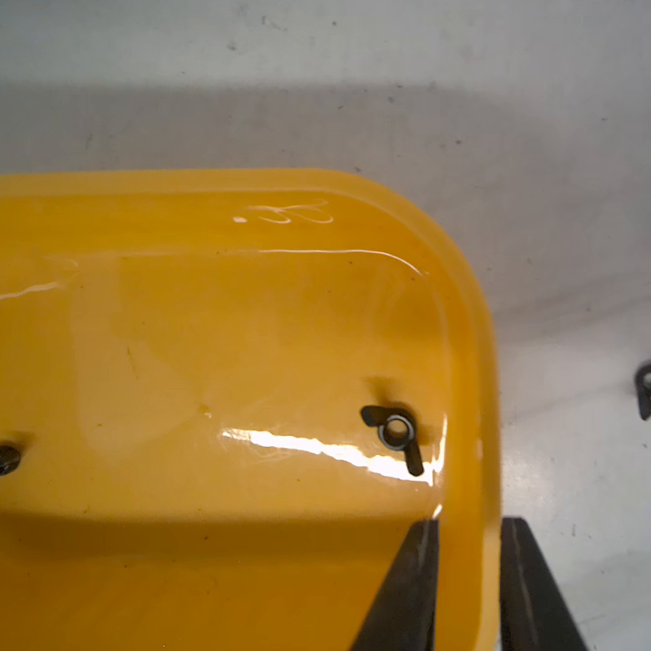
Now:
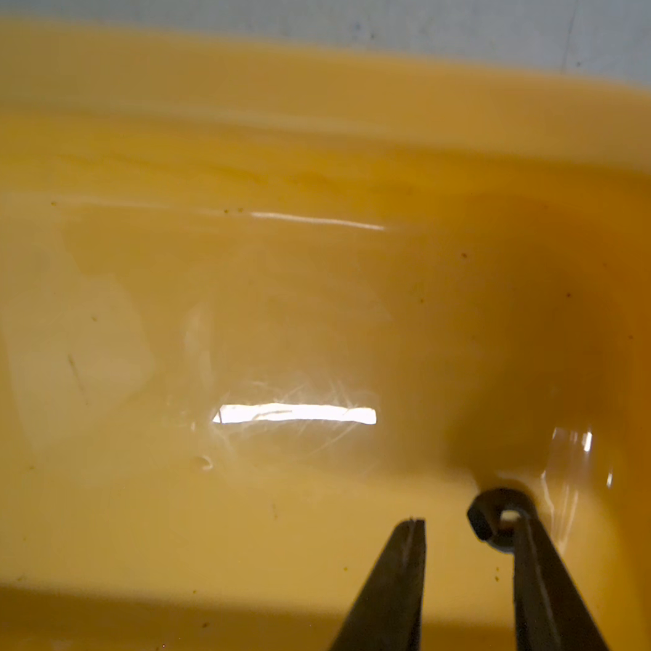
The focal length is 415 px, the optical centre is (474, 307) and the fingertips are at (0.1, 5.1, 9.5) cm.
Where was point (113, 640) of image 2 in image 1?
[144, 557]
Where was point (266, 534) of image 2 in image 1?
[245, 461]
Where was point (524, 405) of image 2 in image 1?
[395, 351]
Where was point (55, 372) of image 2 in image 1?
[117, 361]
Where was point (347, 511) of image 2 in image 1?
[295, 438]
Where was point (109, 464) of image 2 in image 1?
[148, 420]
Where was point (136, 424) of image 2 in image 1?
[165, 391]
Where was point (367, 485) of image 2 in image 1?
[306, 417]
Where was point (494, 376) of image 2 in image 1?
[375, 334]
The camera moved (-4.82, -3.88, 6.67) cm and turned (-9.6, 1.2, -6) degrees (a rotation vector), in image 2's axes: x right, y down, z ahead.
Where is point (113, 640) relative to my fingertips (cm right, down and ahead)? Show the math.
Match in image 1: (144, 557)
Lens distortion: small
Corrected for the turn = (144, 557) rotated by (9.6, -1.2, 6) degrees = (135, 441)
Shift in y = 441 - 640 = -199 px
Pixels from centre = 441 - 307 = 134 px
Depth = (focal length · move down - pixels from centre · move ahead) / shift = (415 · (-3.88) - 134 · 6.67) / (-199) = (-1610.2 - 893.78) / (-199) = -2503.98 / (-199) = 12.6 cm
Right of the camera ≈ -11.0 cm
Down from the camera ≈ 9.5 cm
From the fingertips = (right, down, depth) - fingertips = (-11.0, 9.5, 12.6) - (0.1, 5.1, 9.5) = (-11.1, 4.4, 3.1) cm
Is that point where the fingertips would close? no
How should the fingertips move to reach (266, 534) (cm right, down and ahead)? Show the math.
Match in image 1: (245, 461)
Lens distortion: small
Corrected for the turn = (245, 461) rotated by (9.6, -1.2, 6) degrees = (232, 363)
Shift in y = 363 - 534 = -171 px
Pixels from centre = 363 - 307 = 56 px
Depth = (focal length · move down - pixels from centre · move ahead) / shift = (415 · (-3.88) - 56 · 6.67) / (-171) = (-1610.2 - 373.52) / (-171) = -1983.72 / (-171) = 11.6 cm
Right of the camera ≈ -5.8 cm
Down from the camera ≈ 5.9 cm
From the fingertips = (right, down, depth) - fingertips = (-5.8, 5.9, 11.6) - (0.1, 5.1, 9.5) = (-5.9, 0.8, 2.1) cm
Is that point where the fingertips would close? no
